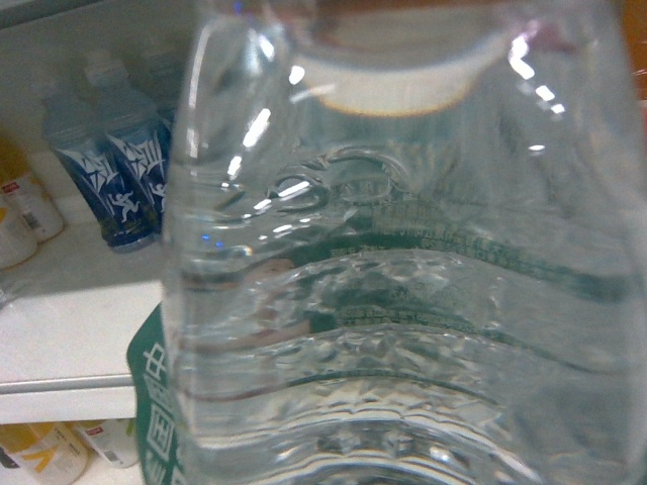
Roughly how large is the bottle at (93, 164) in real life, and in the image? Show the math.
Actual size ≈ 23.2 cm
Edges: (44, 80), (141, 246)
Size in the image = √((141 - 44)² + (246 - 80)²) = 192 px
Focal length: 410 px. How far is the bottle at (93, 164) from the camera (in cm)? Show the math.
Distance from the camera = focal length × actual size / size in the image = 410 × 23.2 / 192 = 49.5 cm
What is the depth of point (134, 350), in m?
0.114
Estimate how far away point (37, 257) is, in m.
0.583
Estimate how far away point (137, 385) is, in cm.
10.9
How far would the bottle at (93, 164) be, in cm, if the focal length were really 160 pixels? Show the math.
Distance from the camera = focal length × actual size / size in the image = 160 × 23.2 / 192 = 19.3 cm
